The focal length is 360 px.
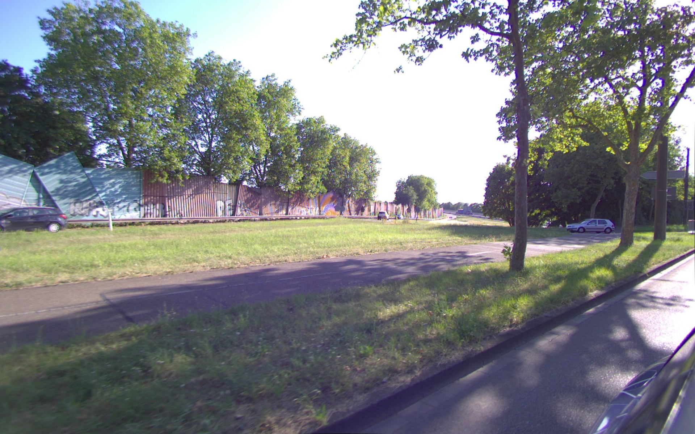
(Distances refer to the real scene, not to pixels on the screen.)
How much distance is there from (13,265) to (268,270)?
19.2 feet

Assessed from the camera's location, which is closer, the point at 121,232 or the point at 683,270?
the point at 683,270

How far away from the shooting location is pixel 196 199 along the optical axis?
122ft

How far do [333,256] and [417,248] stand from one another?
13.7 feet

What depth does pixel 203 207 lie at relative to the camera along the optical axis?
38.3m

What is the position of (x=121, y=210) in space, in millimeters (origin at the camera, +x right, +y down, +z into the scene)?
(-18586, -198, 30112)

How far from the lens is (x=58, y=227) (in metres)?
20.7

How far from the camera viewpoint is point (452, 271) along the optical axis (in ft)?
27.6

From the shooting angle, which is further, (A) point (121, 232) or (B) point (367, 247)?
(A) point (121, 232)

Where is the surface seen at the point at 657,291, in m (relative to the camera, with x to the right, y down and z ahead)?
(6.15, 1.49, 7.03)

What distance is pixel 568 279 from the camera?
681cm

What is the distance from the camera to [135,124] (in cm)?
2867

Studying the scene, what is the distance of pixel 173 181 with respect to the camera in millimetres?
34701

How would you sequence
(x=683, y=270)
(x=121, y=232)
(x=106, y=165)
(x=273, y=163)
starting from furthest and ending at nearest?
(x=273, y=163)
(x=106, y=165)
(x=121, y=232)
(x=683, y=270)

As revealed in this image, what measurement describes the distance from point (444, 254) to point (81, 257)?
11.0 meters

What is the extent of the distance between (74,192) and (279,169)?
3038 cm

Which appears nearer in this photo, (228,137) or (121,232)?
(121,232)

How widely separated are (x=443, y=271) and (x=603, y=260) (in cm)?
481

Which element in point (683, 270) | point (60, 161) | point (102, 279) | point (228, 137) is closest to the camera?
point (102, 279)

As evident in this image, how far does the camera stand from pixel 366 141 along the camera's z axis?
75126mm

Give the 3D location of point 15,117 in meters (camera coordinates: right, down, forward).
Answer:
(-22.63, -6.35, 24.82)

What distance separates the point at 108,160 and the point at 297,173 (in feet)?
82.0

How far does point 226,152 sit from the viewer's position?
136ft
